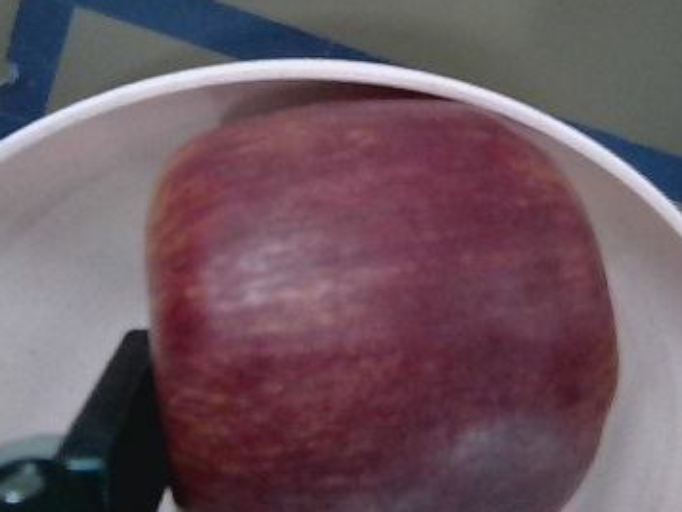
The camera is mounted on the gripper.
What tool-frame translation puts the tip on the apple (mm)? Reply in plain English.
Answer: To get to the apple: 10 millimeters left, 18 millimeters up and 37 millimeters back.
